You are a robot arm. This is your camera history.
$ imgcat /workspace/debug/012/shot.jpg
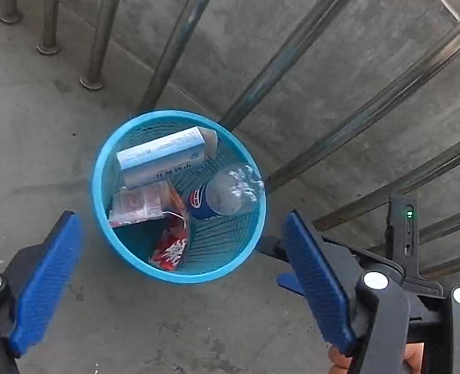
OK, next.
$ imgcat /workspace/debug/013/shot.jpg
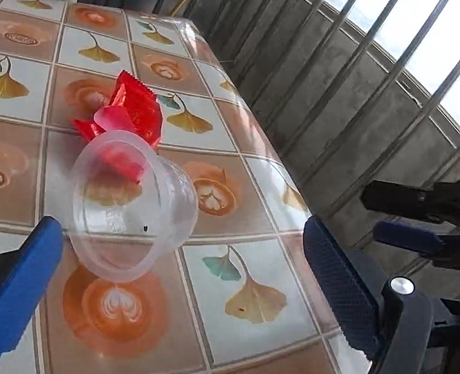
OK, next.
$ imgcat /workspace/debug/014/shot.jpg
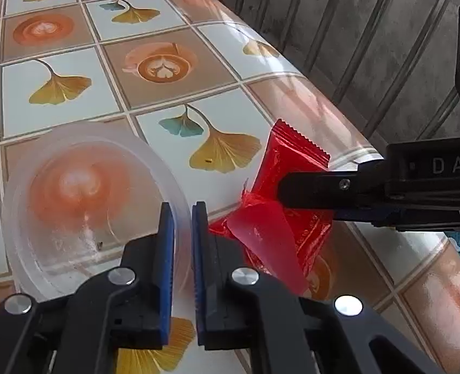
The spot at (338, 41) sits 99.9 cm from the camera.
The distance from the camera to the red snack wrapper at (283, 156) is 17.1 cm.
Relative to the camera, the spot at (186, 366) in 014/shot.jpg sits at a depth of 15.2 cm.
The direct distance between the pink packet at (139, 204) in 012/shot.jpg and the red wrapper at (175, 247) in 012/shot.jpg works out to 8.6 cm.
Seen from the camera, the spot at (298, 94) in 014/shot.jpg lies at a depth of 28.1 cm.
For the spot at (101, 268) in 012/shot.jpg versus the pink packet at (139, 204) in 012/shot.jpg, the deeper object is the spot at (101, 268) in 012/shot.jpg.
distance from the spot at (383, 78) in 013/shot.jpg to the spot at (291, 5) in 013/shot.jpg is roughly 53.9 cm
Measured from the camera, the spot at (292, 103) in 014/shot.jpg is 27.1 cm away.
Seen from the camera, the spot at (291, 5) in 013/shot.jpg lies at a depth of 120.5 cm.
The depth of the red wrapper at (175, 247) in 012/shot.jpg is 50.2 cm.
